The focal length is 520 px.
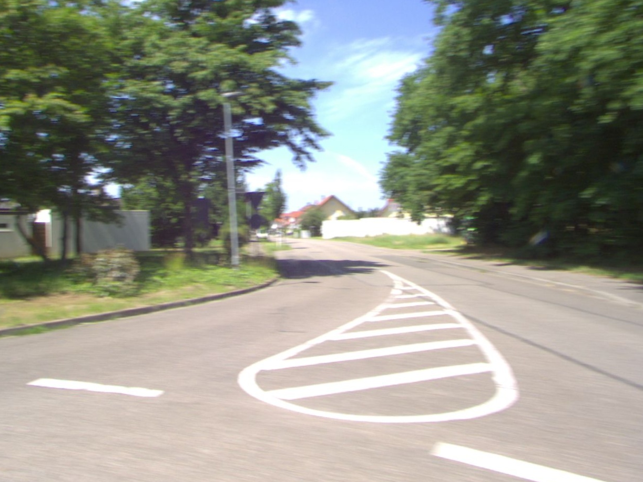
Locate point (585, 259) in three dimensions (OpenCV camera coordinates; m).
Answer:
(8.85, 0.61, 18.84)

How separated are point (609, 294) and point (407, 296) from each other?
434cm

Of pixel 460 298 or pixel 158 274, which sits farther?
pixel 158 274

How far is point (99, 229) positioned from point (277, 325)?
2322cm

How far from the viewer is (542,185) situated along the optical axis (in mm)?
19706

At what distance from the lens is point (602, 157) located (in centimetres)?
1631

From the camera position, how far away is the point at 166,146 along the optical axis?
1716 cm

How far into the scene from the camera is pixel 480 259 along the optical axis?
22.5m

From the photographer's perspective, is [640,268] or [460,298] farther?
[640,268]

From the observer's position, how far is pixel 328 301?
1099 centimetres

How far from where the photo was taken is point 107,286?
10.4m

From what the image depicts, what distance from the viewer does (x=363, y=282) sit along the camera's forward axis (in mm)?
15095

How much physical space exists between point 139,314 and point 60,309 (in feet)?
4.68

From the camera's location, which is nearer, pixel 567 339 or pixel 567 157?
pixel 567 339

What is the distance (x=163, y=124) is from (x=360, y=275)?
826cm

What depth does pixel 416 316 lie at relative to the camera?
913cm

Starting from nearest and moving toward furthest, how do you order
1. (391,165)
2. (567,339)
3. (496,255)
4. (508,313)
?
(567,339) < (508,313) < (496,255) < (391,165)

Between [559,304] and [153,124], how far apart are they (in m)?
13.2

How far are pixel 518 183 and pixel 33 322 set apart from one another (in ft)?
51.8

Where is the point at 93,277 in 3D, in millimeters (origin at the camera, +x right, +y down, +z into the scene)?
(-5118, 794, 11087)

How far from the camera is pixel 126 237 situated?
29.2 m

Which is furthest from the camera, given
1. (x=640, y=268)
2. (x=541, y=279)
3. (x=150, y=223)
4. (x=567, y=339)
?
(x=150, y=223)

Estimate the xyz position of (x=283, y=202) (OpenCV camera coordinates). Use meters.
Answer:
(-2.92, -2.79, 38.76)
